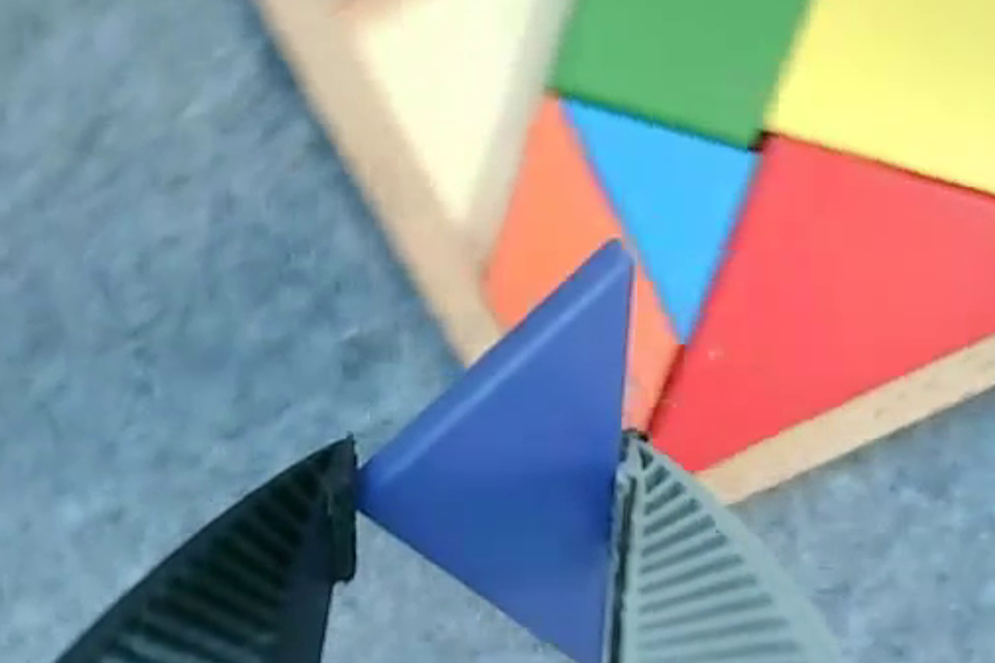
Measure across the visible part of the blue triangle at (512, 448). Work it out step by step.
True size: about 3.2 cm
Endpoints: (393, 438), (618, 457)
Size in pixels = sqrt((618 - 393)^2 + (457 - 438)^2) = 226 px
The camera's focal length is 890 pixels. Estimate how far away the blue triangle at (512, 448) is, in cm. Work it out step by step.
Depth = focal length * true size / size in pixels = 890 * 3.2 / 226 = 12.6 cm
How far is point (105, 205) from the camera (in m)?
0.17
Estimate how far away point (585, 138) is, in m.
0.15
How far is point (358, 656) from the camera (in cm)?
18.9
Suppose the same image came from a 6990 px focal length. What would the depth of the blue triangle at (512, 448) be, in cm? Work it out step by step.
Depth = focal length * true size / size in pixels = 6990 * 3.2 / 226 = 99.0 cm
